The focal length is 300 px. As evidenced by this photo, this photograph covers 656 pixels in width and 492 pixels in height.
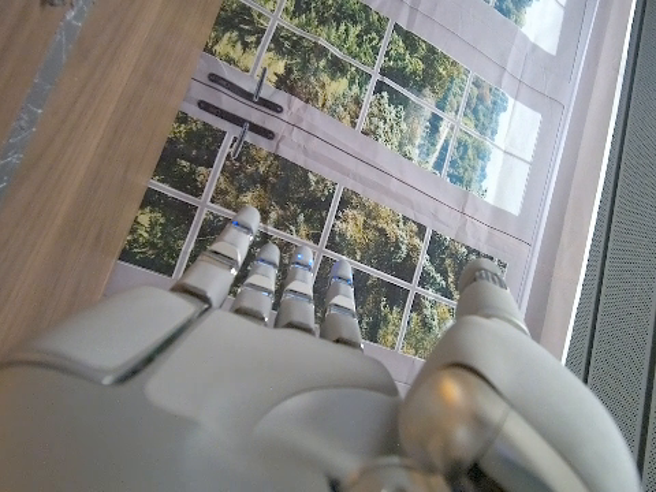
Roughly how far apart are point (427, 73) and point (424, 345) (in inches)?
19.72

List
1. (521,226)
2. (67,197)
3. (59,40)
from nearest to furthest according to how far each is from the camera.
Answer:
(59,40), (67,197), (521,226)

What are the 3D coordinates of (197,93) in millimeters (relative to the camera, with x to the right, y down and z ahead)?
(-206, -223, 504)

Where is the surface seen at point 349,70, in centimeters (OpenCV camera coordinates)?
(4.1, -29.9, 57.1)

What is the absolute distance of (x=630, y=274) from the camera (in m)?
1.108

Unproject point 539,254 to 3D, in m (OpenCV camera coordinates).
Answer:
(0.474, 0.019, 0.654)

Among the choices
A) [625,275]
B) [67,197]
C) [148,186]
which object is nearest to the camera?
[67,197]

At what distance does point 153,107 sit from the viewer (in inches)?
16.08

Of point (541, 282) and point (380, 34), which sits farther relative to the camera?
point (541, 282)

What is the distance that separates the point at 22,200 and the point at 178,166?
0.260 m

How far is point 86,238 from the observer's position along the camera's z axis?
352 millimetres

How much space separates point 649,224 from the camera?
3.622ft

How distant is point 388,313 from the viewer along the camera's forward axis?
0.557 metres

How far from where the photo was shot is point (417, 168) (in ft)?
1.943

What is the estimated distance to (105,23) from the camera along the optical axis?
27.0 centimetres

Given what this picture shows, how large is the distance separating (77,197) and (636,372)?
1.582 meters

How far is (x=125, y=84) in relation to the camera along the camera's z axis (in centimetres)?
32.8

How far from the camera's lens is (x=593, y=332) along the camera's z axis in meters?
1.149

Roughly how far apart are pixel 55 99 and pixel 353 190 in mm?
399

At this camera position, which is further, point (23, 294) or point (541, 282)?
point (541, 282)

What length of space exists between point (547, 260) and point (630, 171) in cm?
99.7

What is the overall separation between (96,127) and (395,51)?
1.713ft

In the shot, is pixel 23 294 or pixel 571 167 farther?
pixel 571 167
